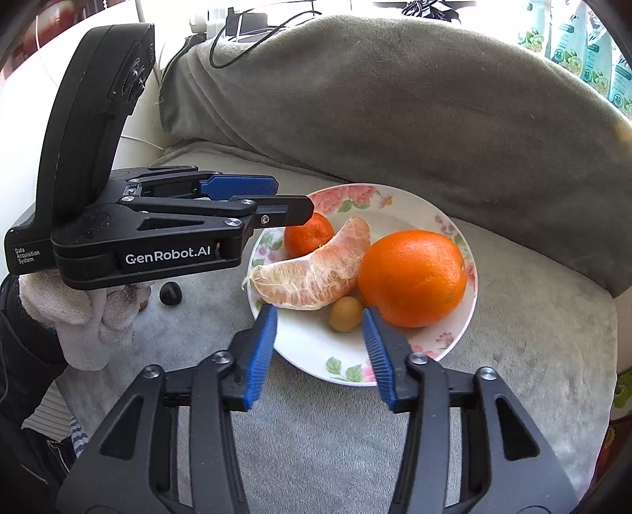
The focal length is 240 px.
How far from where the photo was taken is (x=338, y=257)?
17.8 centimetres

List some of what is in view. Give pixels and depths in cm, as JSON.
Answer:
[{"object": "brown fruit", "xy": [346, 313], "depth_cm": 16.1}, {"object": "floral plate", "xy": [398, 199], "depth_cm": 21.8}, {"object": "grey blanket", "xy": [513, 317], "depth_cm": 15.7}]

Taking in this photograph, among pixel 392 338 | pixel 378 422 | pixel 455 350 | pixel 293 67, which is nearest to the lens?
pixel 392 338

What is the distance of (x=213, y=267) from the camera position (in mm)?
87

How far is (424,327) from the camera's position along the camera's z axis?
152 millimetres

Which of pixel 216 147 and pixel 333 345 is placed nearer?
pixel 333 345

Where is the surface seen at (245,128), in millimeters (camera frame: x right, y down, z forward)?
(-100, -168, 296)

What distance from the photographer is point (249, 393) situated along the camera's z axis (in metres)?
0.064

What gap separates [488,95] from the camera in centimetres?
12.7

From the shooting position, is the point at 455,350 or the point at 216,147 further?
the point at 216,147

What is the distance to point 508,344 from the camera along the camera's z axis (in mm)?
145

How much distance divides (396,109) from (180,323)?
0.271 meters

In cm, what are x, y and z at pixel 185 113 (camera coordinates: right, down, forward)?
(-23.5, -24.3, 33.7)

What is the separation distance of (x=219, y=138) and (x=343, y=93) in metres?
0.258

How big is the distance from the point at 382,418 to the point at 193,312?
179 millimetres

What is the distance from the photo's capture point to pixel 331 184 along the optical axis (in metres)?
0.284

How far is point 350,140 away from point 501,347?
0.241m

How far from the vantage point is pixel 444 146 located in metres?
0.187
